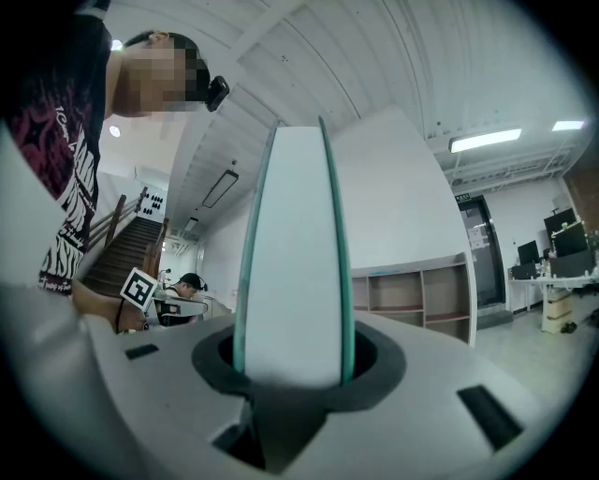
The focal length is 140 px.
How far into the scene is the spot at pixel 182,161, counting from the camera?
161.9 cm
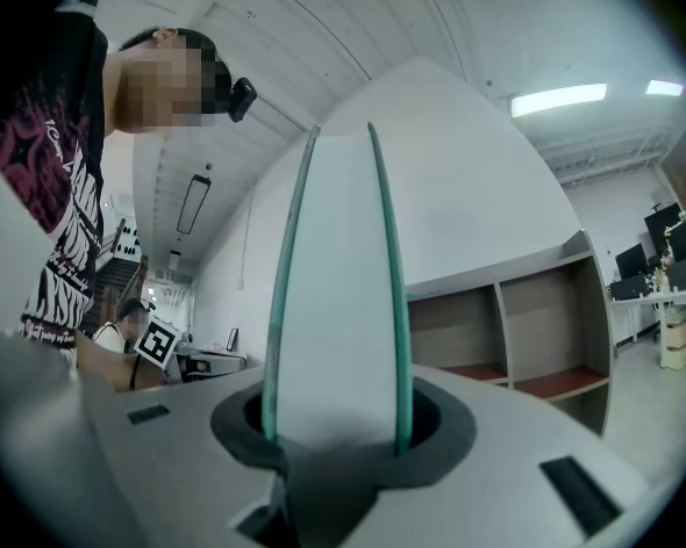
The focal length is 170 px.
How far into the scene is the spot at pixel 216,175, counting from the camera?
157.4 cm
